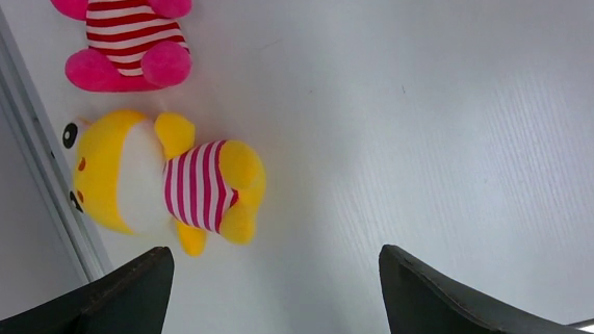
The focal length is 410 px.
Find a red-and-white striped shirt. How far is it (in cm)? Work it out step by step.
Location: (124, 27)
Edge pixels: (97, 49), (158, 14)
Size in the image = √((158 − 97)² + (49 − 14)²) = 70 px
True size ≈ 6.2 cm
Depth = focal length × true size ÷ size in the image = 410 × 6.2 ÷ 70 = 36.3 cm
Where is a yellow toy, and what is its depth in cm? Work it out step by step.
Location: (143, 173)
Edge pixels: (65, 146), (258, 208)
Size in the image = √((258 − 65)² + (208 − 146)²) = 203 px
True size ≈ 18.9 cm
Depth = focal length × true size ÷ size in the image = 410 × 18.9 ÷ 203 = 38.2 cm
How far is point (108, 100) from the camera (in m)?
0.415
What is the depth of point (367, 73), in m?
0.379
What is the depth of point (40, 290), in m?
0.449
